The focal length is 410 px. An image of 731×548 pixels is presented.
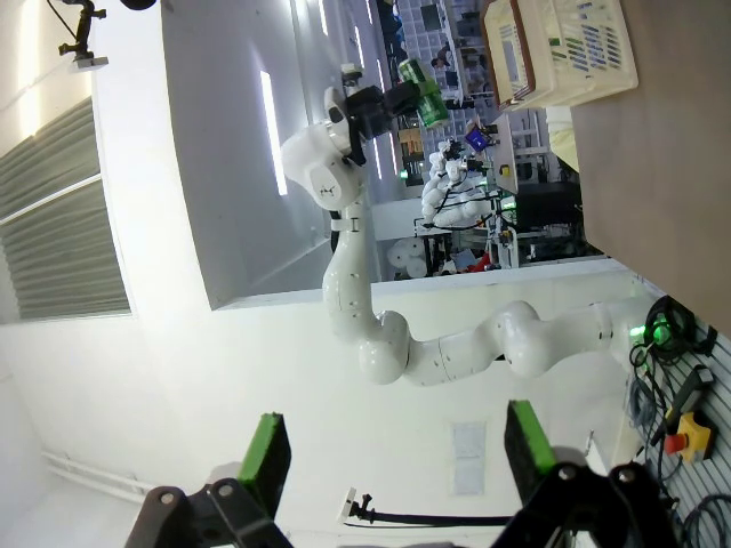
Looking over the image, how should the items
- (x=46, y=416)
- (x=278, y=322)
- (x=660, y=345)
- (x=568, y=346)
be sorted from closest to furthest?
(x=660, y=345)
(x=568, y=346)
(x=278, y=322)
(x=46, y=416)

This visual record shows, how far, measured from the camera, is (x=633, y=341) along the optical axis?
76.5 centimetres

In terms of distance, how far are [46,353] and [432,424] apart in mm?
3064

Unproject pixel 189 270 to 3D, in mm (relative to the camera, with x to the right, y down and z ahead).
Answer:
(-1019, -80, 2168)

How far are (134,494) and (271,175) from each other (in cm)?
295.4

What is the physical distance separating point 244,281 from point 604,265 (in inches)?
84.45

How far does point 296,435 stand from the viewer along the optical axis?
2.27 m

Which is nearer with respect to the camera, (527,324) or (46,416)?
(527,324)

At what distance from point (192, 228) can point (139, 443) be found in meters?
1.76

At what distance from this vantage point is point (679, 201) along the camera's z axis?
47.8cm

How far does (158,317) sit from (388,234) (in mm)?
3496

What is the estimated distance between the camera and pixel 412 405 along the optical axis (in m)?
2.07

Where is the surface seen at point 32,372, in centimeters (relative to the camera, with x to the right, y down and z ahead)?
(-305.2, 79.8, 276.8)

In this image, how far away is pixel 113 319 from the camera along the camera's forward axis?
7.786 feet

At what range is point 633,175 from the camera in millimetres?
624

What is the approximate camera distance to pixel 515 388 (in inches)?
75.90

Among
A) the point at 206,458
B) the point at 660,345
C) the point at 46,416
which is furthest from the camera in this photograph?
the point at 46,416

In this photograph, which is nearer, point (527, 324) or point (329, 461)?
point (527, 324)

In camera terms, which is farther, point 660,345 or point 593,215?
point 593,215

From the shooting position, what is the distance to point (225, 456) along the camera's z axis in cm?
245.3

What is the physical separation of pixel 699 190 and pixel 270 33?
3.57 m

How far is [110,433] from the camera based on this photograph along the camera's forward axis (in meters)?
2.69

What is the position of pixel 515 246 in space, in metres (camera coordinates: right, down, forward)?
(0.999, -0.264, 2.735)
